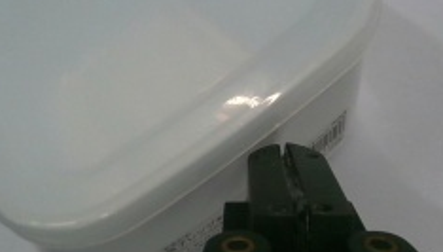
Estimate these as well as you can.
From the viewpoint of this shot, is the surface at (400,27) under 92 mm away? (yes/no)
No.
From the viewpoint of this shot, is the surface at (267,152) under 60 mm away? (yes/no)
No.
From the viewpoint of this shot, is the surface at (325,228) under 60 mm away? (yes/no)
No.
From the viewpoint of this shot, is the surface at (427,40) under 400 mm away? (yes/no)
Yes.
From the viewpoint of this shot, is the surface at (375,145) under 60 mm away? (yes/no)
No.
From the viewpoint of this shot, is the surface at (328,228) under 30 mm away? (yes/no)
No.
